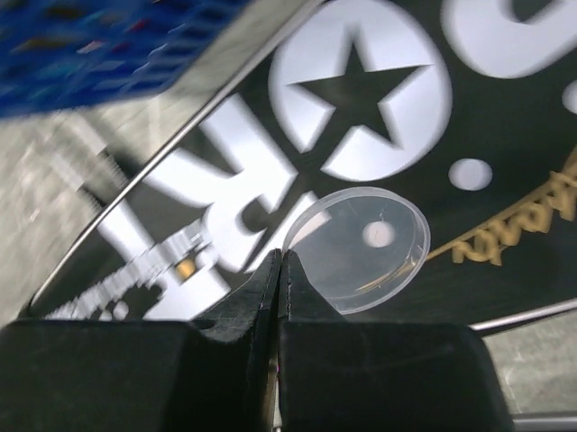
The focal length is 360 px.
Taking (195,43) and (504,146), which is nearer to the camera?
(504,146)

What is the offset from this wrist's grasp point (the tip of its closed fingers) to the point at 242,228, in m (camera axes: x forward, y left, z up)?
(0.092, 0.031, 0.009)

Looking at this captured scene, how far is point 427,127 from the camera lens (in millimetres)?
203

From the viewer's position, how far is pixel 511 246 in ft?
0.646

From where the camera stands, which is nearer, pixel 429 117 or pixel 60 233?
pixel 429 117

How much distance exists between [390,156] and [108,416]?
0.204m

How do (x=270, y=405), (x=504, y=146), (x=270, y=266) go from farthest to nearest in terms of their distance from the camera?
1. (x=504, y=146)
2. (x=270, y=266)
3. (x=270, y=405)

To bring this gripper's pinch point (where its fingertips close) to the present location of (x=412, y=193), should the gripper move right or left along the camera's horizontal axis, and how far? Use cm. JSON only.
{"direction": "right", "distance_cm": 7.6}

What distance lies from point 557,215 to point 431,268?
72 millimetres

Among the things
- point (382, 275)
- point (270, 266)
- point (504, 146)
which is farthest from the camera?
point (504, 146)

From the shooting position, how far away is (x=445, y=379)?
30mm

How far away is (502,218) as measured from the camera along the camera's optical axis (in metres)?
0.197

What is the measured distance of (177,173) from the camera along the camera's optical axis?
0.800 feet

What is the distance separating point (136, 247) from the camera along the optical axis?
0.263 metres

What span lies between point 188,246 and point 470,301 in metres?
0.186

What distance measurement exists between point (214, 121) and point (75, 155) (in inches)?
6.13

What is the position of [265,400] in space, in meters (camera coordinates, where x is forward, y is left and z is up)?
(0.067, 0.006, -0.036)

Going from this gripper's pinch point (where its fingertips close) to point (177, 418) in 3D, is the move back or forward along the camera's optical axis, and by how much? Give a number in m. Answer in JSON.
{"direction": "back", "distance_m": 0.116}

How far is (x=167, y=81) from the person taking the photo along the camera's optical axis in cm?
24.5

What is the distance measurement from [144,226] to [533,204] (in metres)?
0.249

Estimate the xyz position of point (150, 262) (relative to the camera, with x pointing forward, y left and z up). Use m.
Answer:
(0.263, 0.108, -0.036)

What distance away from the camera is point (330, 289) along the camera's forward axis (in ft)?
0.535

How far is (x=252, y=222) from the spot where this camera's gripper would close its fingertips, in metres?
0.093

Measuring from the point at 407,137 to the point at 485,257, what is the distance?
83mm

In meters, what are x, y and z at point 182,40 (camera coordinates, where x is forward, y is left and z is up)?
(0.208, 0.067, 0.103)

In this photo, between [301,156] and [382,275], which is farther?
[301,156]

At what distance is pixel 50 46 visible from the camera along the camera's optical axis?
138mm
